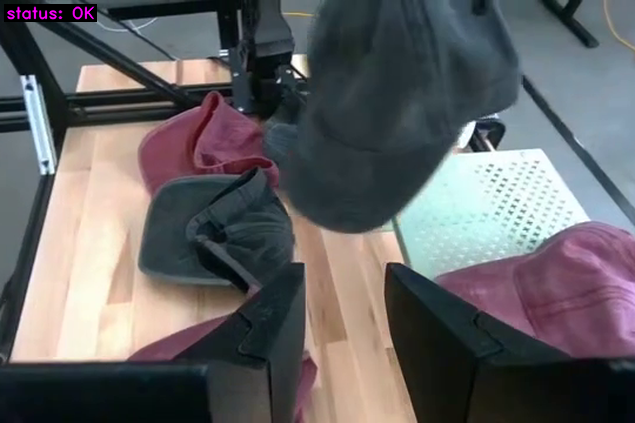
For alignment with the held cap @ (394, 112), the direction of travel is right.
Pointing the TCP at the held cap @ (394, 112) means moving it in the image up.
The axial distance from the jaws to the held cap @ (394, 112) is 14.8 centimeters.
